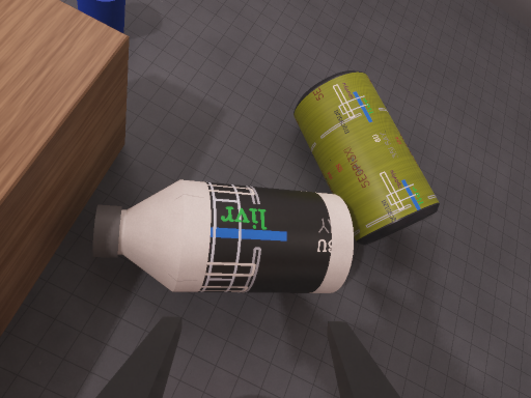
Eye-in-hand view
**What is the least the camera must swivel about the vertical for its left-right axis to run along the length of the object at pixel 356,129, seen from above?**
65 degrees

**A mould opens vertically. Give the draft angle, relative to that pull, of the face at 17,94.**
90 degrees

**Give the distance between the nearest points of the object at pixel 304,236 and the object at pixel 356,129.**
1.6 centimetres

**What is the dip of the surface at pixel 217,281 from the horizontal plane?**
67 degrees

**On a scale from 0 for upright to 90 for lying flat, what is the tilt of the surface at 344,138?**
41 degrees

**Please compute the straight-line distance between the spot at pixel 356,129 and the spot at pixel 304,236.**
9.8 centimetres

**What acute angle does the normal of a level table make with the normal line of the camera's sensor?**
29 degrees

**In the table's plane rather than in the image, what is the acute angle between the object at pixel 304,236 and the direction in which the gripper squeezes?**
4 degrees

